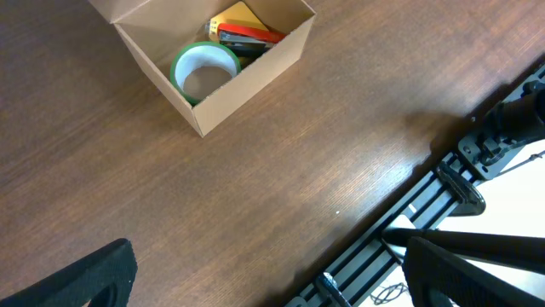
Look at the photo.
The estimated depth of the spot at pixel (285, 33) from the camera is 399 millimeters.
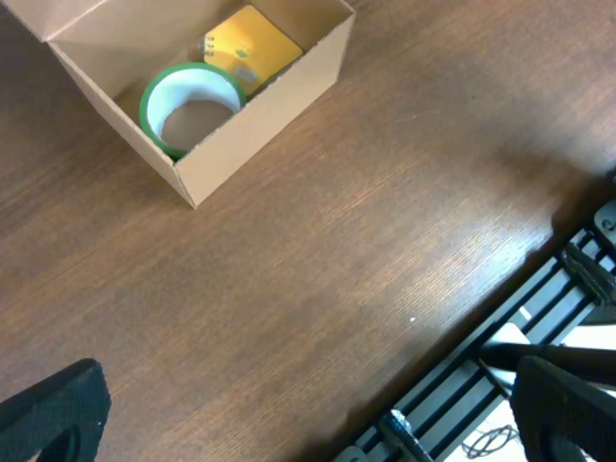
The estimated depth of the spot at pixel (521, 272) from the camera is 400 millimeters.
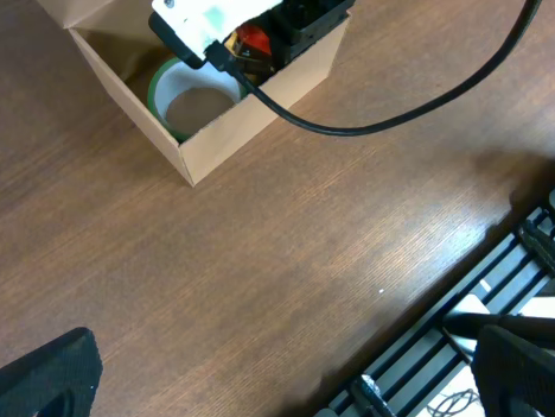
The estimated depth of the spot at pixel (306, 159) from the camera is 402 millimeters.
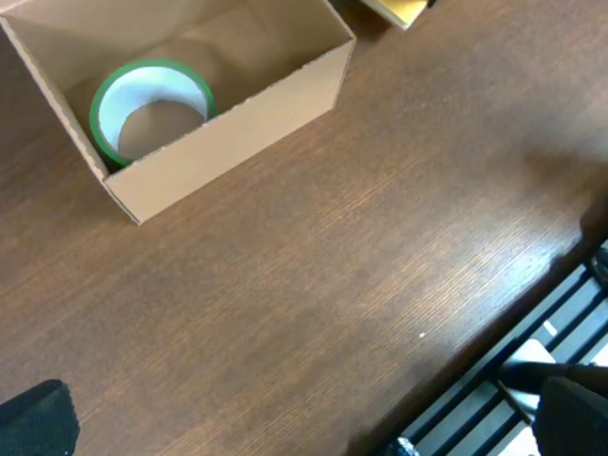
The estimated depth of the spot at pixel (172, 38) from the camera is 419 millimeters.
